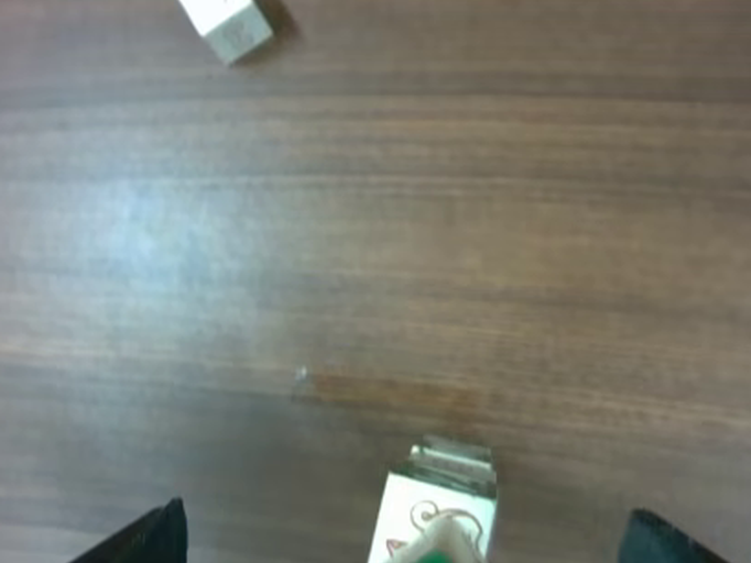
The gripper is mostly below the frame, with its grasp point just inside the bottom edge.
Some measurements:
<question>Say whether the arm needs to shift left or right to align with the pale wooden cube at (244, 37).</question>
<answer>left</answer>
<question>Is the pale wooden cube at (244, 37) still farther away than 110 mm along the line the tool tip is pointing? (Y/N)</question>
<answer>Y</answer>
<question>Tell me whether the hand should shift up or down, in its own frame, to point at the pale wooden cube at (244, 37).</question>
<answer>up</answer>
